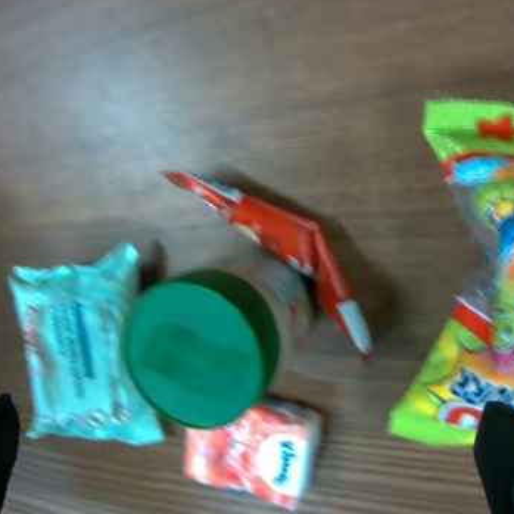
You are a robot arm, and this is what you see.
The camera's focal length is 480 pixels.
If a scanner moves across this frame right to left, which of the red Nescafe stick sachet at (287,234) or the teal plastic packet at (75,299) gets scanned earlier? -> the red Nescafe stick sachet
If the box drawn around the teal plastic packet at (75,299) is expanded until it covers the red Nescafe stick sachet at (287,234) too, which vertical edge of the box stays where it was, the right or left one? -> left
